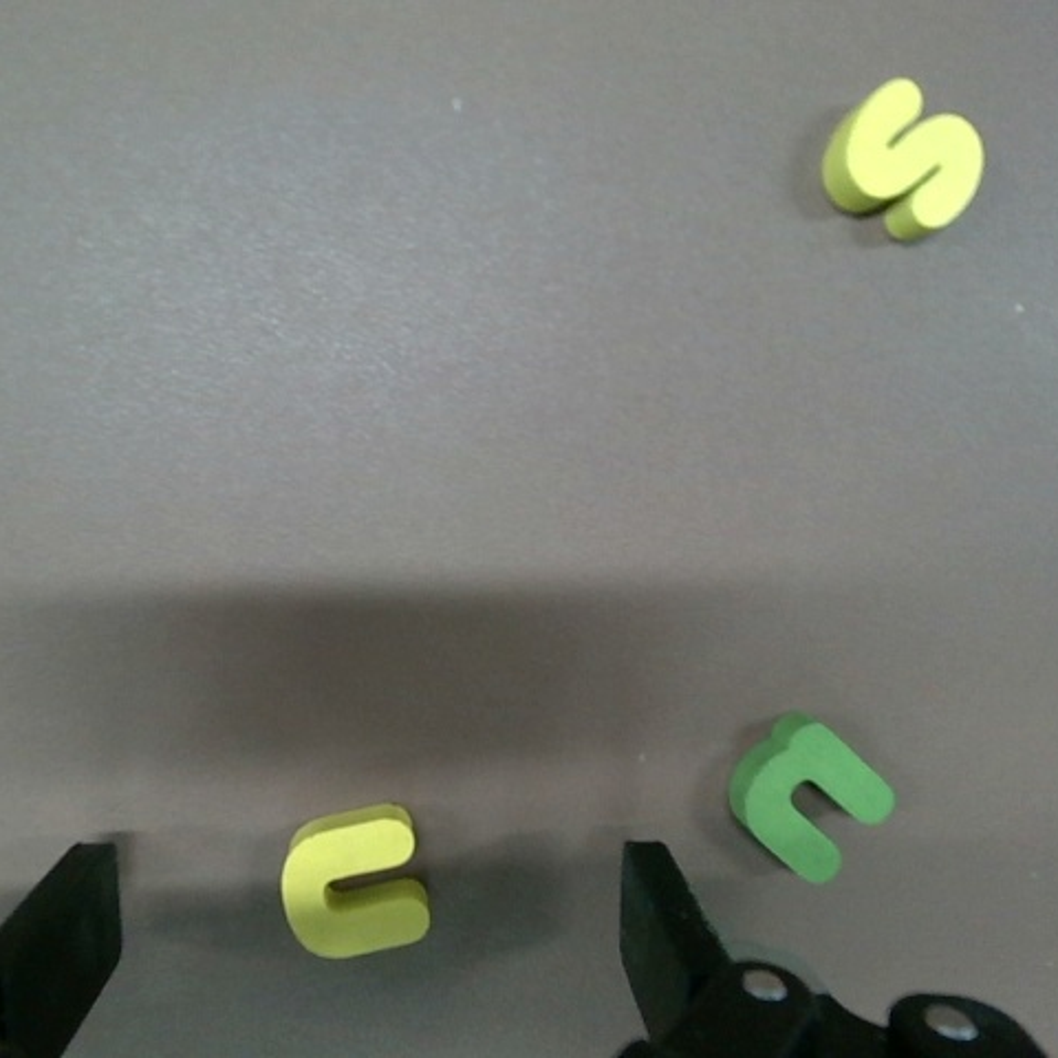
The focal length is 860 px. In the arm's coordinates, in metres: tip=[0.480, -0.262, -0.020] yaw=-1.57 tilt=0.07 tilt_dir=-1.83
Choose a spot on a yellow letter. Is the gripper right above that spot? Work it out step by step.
Yellow letter: pixel (882, 155)
Where the gripper would land: (372, 861)
Gap right in the picture ≈ 0.089 m
Gap up in the picture ≈ 0.127 m
Picture right, in the arm's axes = (cos(yaw), sin(yaw)) = (cos(-1.57), sin(-1.57)) = (0.001, -1.000)
Picture up, in the arm's axes = (-sin(yaw), cos(yaw)) = (1.000, 0.001)
Move = gap right · picture right + gap up · picture up = 0.089 · (0.001, -1.000) + 0.127 · (1.000, 0.001) = (0.127, -0.089) m
New position = tip + move = (0.480, -0.262) + (0.127, -0.089) = (0.607, -0.351) m
Length of the move = √(0.127² + (-0.089)²) = 0.155 m
Lined up (within 0.02 m)? 0.155 ≥ 0.02, so no
